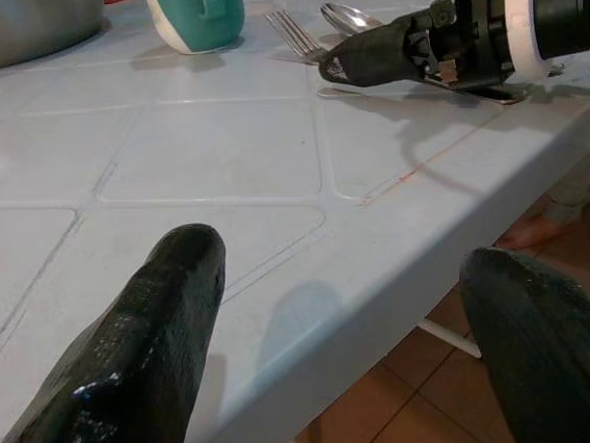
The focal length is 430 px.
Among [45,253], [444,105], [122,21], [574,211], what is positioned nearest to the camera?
[45,253]

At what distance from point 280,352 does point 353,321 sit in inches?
1.06

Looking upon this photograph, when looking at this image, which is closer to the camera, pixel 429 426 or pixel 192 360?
pixel 192 360

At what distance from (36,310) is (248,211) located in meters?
0.08

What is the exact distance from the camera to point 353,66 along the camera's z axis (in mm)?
246

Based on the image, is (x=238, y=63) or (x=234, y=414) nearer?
(x=234, y=414)

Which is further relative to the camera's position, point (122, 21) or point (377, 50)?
point (122, 21)

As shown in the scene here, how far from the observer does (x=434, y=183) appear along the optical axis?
0.580ft

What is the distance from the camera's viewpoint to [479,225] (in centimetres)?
17.0

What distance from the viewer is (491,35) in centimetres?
19.7

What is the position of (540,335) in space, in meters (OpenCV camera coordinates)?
(0.040, 0.019, 0.067)

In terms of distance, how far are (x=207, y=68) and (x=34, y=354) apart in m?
0.26

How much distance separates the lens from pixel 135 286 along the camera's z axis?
7.1 cm

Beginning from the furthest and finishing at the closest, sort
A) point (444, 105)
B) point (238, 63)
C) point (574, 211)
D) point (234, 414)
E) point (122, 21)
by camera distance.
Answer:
1. point (574, 211)
2. point (122, 21)
3. point (238, 63)
4. point (444, 105)
5. point (234, 414)

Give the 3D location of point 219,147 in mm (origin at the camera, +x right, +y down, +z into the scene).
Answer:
(-40, -40, 226)

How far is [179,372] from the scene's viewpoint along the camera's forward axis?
0.235 feet

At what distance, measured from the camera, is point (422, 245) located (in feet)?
0.49

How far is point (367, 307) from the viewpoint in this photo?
138 millimetres

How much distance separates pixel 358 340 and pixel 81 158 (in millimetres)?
188

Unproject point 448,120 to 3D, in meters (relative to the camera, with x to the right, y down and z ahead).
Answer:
(0.079, -0.052, 0.214)

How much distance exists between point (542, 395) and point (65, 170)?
23.9cm

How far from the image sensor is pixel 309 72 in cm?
29.5

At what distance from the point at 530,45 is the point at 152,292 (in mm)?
201
